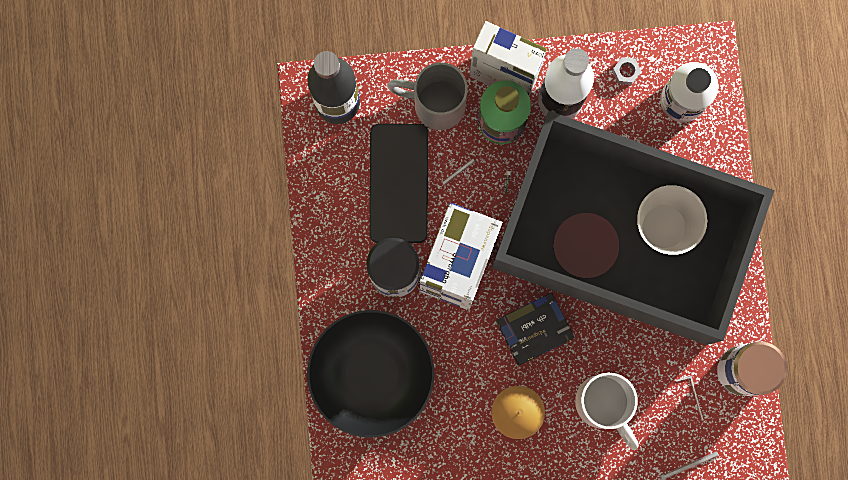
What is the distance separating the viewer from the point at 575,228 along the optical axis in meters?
2.085

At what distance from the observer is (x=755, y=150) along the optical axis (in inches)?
118.80

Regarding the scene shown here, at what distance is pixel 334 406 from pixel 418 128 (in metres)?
0.384

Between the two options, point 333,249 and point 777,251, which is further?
point 777,251

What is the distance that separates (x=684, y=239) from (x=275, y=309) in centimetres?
111.6

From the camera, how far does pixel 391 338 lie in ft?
6.776

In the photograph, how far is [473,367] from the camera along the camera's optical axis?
207.2cm

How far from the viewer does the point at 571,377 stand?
2.070 metres

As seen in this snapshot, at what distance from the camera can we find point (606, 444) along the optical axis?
81.09 inches

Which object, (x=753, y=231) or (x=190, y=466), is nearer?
(x=753, y=231)

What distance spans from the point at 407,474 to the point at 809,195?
127.6cm

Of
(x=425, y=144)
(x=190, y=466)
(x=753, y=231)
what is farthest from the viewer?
(x=190, y=466)

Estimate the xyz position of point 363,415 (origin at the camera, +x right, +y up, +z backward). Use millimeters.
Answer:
(-79, -228, -2053)

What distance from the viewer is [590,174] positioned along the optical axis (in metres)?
2.097

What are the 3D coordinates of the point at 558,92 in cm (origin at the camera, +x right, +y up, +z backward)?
(16.7, 18.3, -196.2)

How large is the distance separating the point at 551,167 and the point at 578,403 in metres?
0.316

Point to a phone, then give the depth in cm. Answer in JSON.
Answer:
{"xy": [398, 182], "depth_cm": 209.2}

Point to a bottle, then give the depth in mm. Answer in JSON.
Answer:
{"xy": [503, 112], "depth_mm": 1978}

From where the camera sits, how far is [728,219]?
209.0 centimetres
